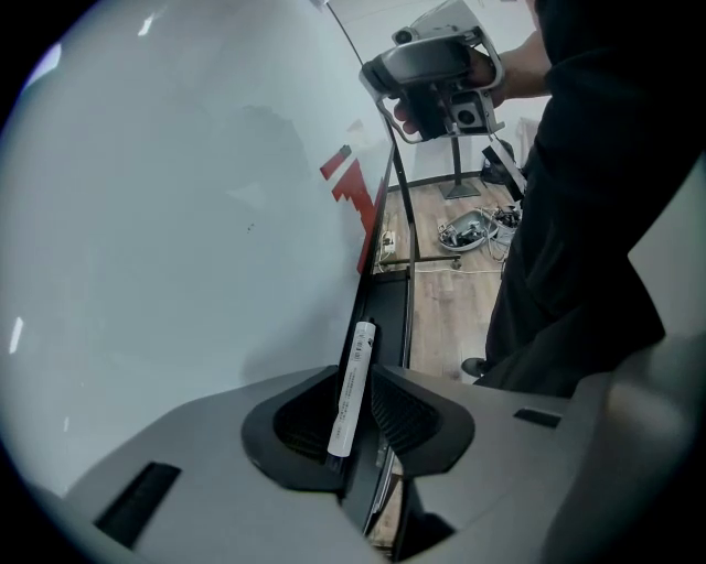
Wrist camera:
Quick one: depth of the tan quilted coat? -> Not in the image.
Where along the depth axis is the surface at (270, 192), counting from the camera? -> Roughly 7.4 centimetres.
Find the depth of the surface at (278, 296). -> Roughly 7.7 centimetres.
Determine whether the dark tray or the surface at (442, 355) is closer to the camera. -> The dark tray.
